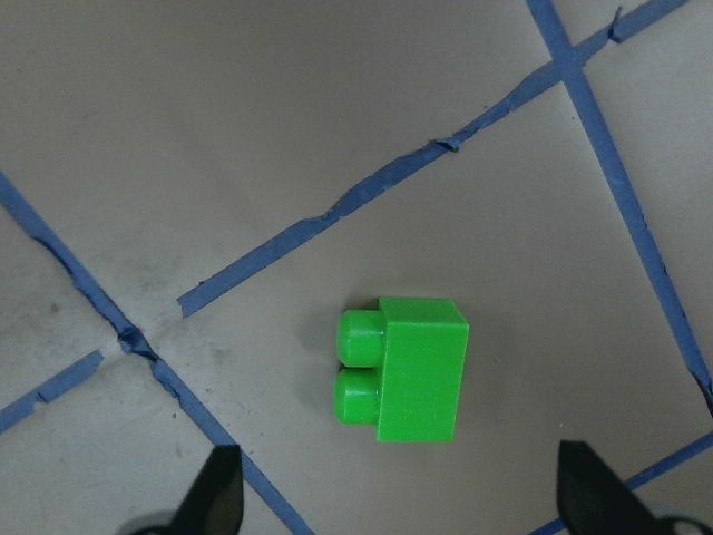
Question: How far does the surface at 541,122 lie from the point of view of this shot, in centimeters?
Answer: 23.7 cm

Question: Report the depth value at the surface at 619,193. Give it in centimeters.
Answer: 25.2 cm

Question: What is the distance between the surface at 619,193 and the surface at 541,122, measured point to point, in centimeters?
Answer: 5.5 cm

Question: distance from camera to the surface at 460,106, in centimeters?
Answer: 23.1 cm

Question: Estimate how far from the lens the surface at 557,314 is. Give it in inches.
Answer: 10.6 in

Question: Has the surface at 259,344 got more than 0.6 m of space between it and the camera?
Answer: nope

